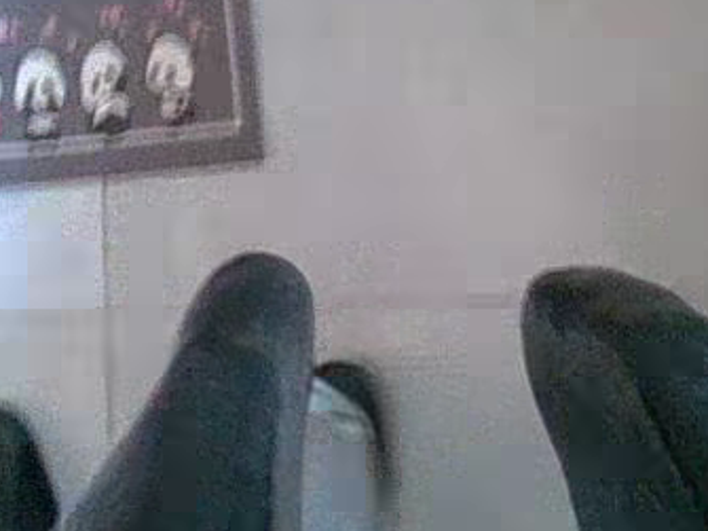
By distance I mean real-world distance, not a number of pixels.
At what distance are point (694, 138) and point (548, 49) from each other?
127mm

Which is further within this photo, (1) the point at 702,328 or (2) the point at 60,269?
(2) the point at 60,269

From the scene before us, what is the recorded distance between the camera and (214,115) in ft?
2.066

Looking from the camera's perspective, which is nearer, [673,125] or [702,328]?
[702,328]

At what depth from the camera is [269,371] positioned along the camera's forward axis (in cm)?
6.9

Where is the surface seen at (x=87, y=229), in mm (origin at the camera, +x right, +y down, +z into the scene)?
(-199, -26, 628)

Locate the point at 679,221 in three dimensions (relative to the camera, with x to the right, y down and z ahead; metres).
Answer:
(0.240, -0.033, 0.635)

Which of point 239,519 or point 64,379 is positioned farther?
point 64,379

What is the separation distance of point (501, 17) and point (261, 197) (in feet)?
0.735

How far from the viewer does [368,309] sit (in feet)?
2.064

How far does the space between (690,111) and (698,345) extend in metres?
0.620

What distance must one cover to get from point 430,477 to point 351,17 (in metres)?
0.344

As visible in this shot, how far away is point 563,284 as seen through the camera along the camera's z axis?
9.3 centimetres

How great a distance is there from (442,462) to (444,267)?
0.143 m

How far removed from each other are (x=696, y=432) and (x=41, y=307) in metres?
0.619

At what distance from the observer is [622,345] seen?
75 millimetres

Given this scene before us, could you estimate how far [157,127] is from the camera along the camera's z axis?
0.629 metres

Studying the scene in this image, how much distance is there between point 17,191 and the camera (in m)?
0.628

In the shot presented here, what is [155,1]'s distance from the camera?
2.070 ft

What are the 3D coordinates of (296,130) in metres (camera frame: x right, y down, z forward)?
(-0.043, -0.100, 0.631)

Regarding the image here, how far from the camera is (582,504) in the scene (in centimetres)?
8.9
